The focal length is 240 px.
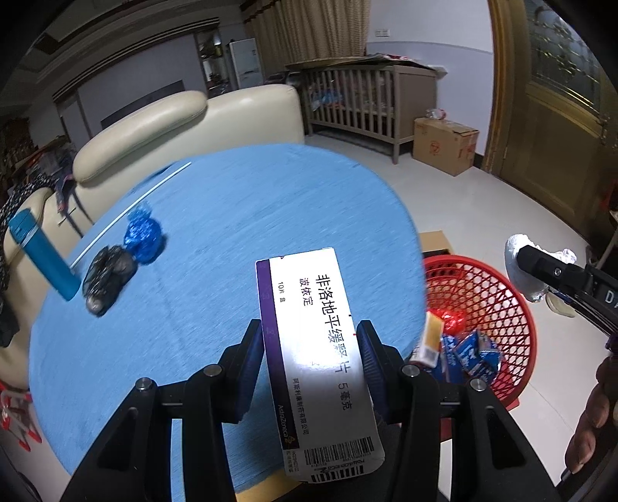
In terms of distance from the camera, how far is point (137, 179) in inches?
23.78

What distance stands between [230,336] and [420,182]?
5.567ft

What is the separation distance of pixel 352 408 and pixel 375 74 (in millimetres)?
1992

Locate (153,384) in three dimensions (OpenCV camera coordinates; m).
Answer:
(-0.055, 0.043, 0.064)

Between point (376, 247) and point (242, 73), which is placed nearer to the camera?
point (376, 247)

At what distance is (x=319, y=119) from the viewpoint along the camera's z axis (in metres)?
2.171

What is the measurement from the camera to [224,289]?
0.268m

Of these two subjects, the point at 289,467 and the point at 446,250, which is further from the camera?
the point at 446,250

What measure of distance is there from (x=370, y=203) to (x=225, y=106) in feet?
2.168

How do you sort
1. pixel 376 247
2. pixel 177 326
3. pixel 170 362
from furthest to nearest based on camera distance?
pixel 376 247 → pixel 177 326 → pixel 170 362

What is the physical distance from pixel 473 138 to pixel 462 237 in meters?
1.095

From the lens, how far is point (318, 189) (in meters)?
0.391

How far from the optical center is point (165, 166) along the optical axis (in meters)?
0.643

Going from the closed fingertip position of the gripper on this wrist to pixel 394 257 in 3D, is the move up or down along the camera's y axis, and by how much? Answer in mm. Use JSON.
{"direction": "up", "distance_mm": 45}

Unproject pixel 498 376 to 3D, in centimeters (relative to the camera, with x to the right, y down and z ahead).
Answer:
(28.2, 16.5, 23.8)

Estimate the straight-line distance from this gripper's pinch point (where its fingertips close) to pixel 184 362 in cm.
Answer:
16.3

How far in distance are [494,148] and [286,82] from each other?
2869 mm

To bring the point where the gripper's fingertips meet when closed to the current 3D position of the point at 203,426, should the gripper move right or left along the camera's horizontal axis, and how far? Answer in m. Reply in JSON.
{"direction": "left", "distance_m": 0.029}

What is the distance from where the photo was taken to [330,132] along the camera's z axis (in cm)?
233.4

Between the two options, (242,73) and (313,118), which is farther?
(242,73)

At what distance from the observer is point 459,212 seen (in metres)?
1.238

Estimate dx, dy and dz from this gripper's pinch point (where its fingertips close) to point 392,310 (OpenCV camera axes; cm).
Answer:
(8.3, 0.9, 9.0)

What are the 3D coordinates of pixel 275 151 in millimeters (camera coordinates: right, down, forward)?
(-85, -298, 565)

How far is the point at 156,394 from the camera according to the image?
6.1 cm

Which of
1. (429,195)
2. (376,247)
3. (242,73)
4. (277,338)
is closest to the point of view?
(277,338)

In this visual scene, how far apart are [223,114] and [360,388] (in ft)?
2.798

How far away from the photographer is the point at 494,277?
0.281 metres
